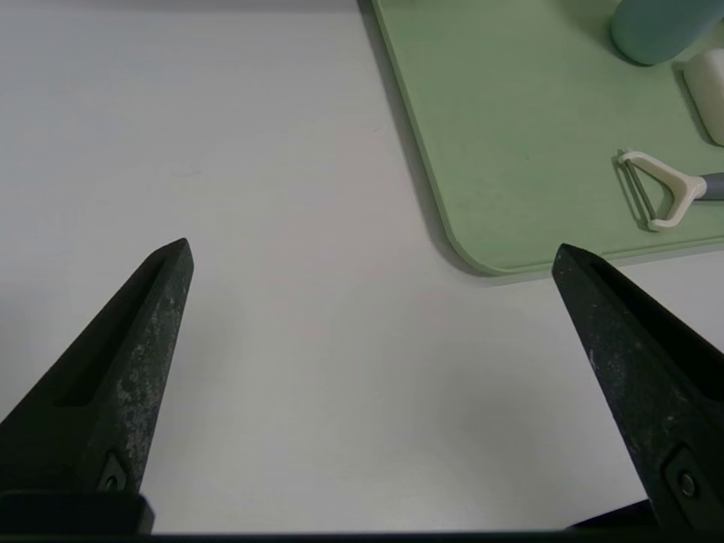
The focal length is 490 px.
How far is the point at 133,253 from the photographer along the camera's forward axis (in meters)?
0.254

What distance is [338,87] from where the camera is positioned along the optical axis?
336mm

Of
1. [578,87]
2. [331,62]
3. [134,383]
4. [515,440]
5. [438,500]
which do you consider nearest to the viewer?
[134,383]

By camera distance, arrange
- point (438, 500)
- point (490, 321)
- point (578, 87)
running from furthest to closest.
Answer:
point (578, 87), point (490, 321), point (438, 500)

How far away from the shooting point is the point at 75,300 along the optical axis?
0.780ft

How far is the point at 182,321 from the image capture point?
24.9 centimetres

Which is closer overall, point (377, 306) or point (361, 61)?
point (377, 306)

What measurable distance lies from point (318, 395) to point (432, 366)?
6.8 cm

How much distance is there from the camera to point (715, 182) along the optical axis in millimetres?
376

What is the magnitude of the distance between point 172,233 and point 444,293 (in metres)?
0.162

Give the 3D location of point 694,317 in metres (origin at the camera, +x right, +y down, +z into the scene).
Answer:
(0.228, 0.032, 0.344)

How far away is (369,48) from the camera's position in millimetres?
358

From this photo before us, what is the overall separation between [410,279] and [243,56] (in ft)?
0.615

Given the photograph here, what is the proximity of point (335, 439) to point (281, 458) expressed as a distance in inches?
1.14

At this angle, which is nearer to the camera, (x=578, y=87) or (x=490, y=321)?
(x=490, y=321)

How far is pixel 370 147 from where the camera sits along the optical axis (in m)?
0.324

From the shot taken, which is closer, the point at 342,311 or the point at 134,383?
the point at 134,383

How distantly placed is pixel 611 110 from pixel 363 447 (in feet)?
1.096

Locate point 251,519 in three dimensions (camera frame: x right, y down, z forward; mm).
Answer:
(-52, 117, 224)

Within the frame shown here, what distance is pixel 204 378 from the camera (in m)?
0.241

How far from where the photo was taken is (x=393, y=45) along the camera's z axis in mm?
349

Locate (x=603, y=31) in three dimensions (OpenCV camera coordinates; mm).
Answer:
(213, -212, 440)

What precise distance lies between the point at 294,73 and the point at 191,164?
10.2 cm
